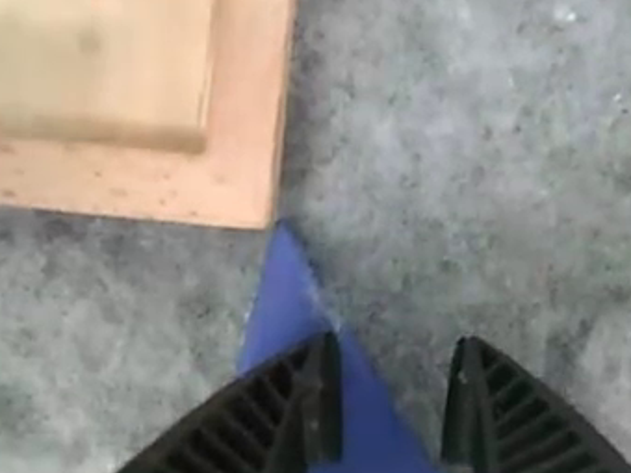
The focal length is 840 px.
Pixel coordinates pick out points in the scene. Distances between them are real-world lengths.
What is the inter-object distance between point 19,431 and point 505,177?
0.087 m

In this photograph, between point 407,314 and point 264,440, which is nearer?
point 264,440

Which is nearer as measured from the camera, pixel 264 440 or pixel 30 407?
pixel 264 440

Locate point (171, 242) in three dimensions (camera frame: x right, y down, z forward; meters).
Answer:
(-0.023, 0.001, 0.136)

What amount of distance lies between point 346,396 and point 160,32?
63mm

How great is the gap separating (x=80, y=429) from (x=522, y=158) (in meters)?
0.082

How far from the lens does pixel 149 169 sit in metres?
0.125

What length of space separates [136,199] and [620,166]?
0.250ft

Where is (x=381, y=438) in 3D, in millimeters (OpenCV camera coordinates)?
(10, 32, 131)

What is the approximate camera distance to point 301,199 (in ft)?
0.446

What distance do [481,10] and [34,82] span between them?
0.230 ft

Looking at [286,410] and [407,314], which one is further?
[407,314]

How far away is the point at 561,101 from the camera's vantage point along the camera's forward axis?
134 millimetres

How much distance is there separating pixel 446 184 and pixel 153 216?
4.6 centimetres

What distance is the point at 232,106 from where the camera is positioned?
0.404ft

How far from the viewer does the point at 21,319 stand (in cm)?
13.6

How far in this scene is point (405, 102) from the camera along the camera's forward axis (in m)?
0.135

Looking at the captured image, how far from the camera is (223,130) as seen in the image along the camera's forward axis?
0.124 meters

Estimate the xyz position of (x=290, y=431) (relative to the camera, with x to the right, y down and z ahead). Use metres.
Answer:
(-0.003, 0.025, 0.108)

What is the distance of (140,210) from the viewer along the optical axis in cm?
12.5

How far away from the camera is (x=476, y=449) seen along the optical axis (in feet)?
0.355
